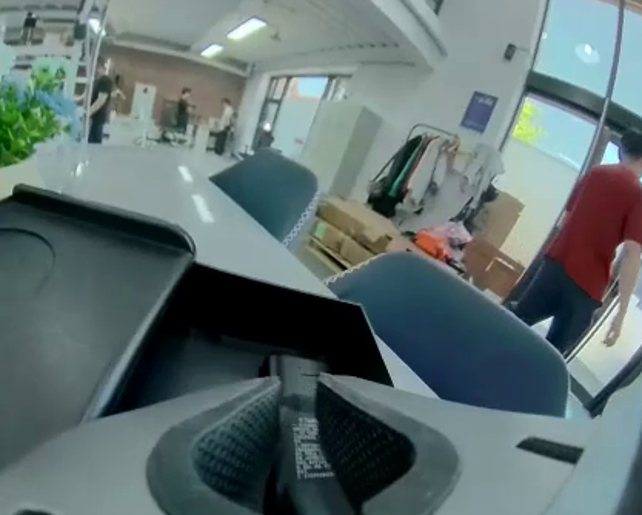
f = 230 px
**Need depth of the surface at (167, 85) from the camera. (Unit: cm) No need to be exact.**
Approx. 448 cm

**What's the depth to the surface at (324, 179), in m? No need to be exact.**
Approx. 3.58 m

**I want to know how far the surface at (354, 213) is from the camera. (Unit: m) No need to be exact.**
Approx. 2.07 m

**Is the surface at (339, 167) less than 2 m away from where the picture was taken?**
No

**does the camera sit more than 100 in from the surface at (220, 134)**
Yes

